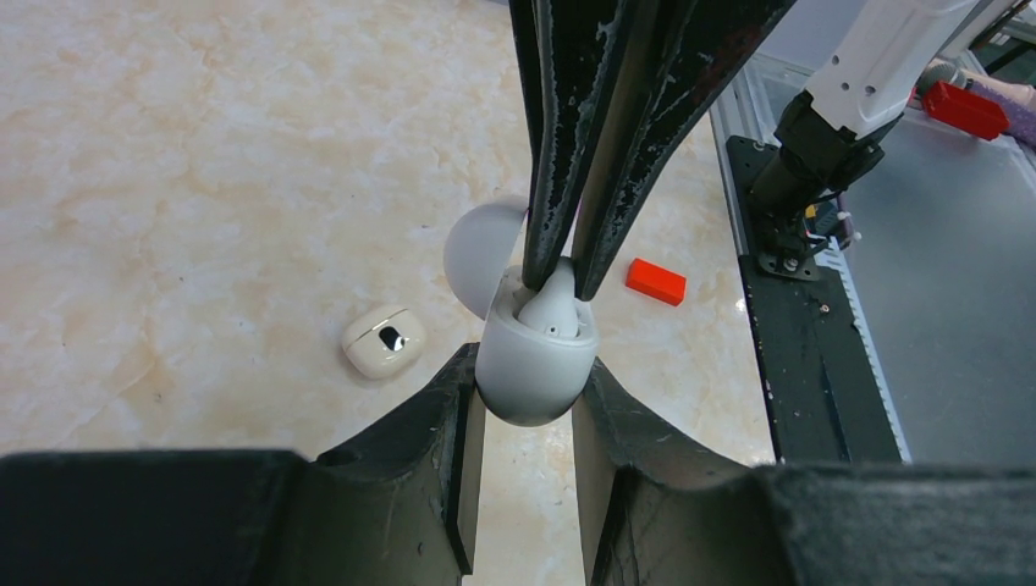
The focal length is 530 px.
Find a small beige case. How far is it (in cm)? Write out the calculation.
Pixel: (383, 338)
Edges: (352, 362), (417, 319)
Apparent size = √((417 - 352)² + (362 - 319)²) = 78 px
Real size ≈ 5.2 cm
Depth = focal length · real size / apparent size = 530 · 5.2 / 78 = 35.3 cm
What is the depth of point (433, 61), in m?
0.565
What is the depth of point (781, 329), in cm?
48.5
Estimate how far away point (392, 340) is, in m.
0.358
